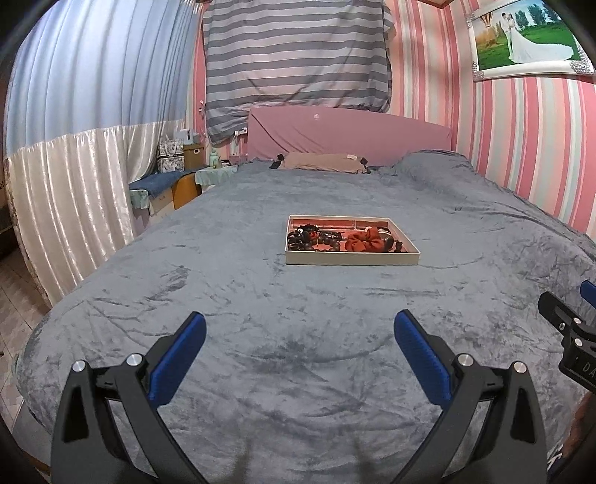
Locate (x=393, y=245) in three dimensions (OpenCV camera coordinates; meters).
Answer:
(0.270, 0.003, 0.620)

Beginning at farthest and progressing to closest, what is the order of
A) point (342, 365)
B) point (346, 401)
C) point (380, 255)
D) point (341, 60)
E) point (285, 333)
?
point (341, 60) > point (380, 255) > point (285, 333) > point (342, 365) > point (346, 401)

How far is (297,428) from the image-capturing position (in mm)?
198

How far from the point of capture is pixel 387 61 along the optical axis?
150.9 centimetres

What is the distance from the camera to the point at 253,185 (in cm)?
118.0

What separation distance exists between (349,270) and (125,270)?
55.1cm

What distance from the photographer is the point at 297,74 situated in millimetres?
1675

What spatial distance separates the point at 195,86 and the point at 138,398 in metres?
2.679

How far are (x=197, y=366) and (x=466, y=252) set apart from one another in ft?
2.454

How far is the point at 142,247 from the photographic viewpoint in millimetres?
557

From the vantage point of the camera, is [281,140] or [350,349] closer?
[350,349]

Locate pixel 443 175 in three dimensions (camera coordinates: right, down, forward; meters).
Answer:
(0.986, -0.467, 1.287)

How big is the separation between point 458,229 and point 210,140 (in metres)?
2.288

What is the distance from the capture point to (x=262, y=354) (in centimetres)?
30.0

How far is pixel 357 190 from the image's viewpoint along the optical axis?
1.160 meters

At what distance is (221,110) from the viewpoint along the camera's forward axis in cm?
187.3

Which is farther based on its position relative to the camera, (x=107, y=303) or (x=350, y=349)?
(x=107, y=303)
